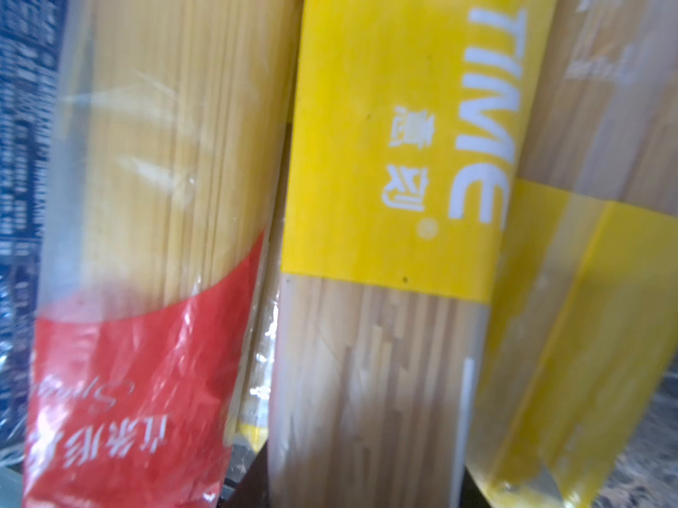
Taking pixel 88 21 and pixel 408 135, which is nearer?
pixel 408 135

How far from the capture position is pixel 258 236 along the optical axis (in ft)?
0.340

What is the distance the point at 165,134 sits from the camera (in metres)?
0.091

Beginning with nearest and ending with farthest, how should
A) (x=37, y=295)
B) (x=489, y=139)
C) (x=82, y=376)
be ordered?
(x=489, y=139), (x=82, y=376), (x=37, y=295)

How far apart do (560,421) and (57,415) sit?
0.520 feet

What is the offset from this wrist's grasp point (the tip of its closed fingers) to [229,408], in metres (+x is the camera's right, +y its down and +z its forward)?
(-0.046, 0.003, 0.018)

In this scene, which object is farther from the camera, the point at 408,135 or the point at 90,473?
the point at 90,473

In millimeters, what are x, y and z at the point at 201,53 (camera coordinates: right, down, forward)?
(-40, -55, 89)

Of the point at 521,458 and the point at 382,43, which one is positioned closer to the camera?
the point at 382,43

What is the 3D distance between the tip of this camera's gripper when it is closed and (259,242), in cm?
6.6

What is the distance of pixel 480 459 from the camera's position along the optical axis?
4.02 inches

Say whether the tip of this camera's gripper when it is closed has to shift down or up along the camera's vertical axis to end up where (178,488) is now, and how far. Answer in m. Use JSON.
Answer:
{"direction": "down", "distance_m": 0.024}

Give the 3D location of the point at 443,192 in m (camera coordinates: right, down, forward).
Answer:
(0.022, -0.012, 0.059)

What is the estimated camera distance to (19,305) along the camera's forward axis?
106 mm

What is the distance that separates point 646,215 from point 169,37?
15.5 centimetres

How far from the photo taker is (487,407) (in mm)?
102

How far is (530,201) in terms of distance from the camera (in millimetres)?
98

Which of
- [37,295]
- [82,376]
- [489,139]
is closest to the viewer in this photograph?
[489,139]

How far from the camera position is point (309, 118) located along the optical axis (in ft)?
0.211

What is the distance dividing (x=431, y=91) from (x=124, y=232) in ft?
0.310

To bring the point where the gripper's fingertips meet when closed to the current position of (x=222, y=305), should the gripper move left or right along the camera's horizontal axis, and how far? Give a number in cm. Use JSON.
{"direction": "left", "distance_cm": 4.3}

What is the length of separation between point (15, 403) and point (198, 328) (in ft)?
0.261

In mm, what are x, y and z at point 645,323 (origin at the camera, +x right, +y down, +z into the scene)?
(100, 21, 87)

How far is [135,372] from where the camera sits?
0.292 feet

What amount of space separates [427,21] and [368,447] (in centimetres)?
8.3

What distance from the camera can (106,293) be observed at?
88 mm
